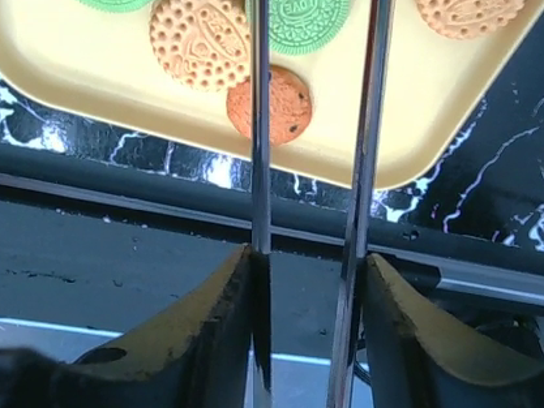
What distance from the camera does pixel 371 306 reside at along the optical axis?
0.401ft

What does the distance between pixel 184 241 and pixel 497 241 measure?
0.204 metres

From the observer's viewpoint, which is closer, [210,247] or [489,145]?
[489,145]

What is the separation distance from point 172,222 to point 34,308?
129 millimetres

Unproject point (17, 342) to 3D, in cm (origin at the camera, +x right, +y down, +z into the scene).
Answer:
(-19.3, 10.5, 40.6)

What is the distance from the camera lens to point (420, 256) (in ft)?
1.181

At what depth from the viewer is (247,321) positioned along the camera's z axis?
13.0 cm

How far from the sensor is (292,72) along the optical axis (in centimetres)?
24.0

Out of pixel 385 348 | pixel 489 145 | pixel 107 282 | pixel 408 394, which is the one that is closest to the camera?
pixel 408 394

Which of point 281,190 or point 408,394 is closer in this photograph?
point 408,394

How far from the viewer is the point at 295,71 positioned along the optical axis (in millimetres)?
241

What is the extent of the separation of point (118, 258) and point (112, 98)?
4.90 inches

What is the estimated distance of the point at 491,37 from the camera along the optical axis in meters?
0.221

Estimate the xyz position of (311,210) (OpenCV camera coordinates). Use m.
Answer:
(0.025, 0.004, 0.324)

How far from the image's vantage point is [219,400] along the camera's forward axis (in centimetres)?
9.3

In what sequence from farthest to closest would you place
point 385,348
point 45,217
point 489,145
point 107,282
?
1. point 107,282
2. point 45,217
3. point 489,145
4. point 385,348

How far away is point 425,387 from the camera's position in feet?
0.219

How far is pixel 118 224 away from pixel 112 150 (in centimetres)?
5.7

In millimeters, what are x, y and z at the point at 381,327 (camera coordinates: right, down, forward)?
(23, 26, 106)

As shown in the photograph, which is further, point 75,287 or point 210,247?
point 75,287

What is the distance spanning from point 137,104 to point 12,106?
6.4cm

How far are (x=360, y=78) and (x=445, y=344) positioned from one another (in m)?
0.180

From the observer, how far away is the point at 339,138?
0.876 feet
